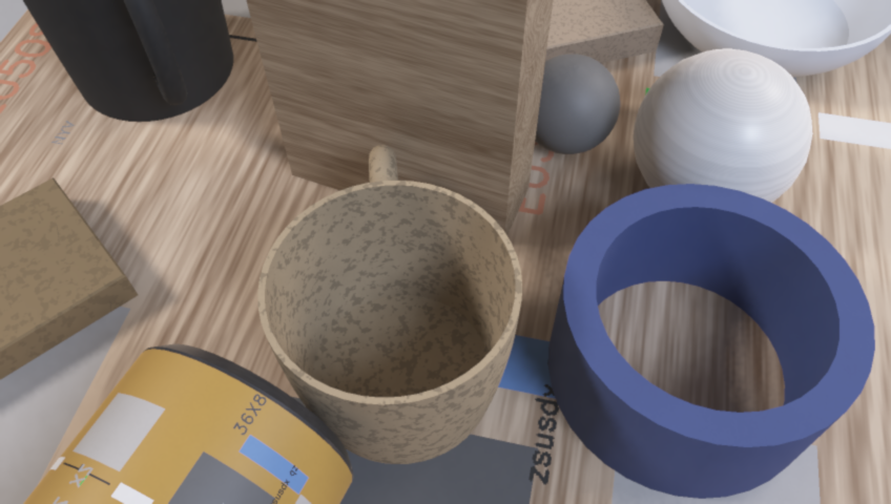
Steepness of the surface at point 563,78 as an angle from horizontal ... 21 deg
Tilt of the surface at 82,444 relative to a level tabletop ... 38 deg
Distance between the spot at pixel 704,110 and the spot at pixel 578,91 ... 2.1 inches
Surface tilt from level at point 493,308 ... 84 deg
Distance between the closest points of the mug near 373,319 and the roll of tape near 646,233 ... 0.6 inches
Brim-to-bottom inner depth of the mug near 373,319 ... 2.4 inches
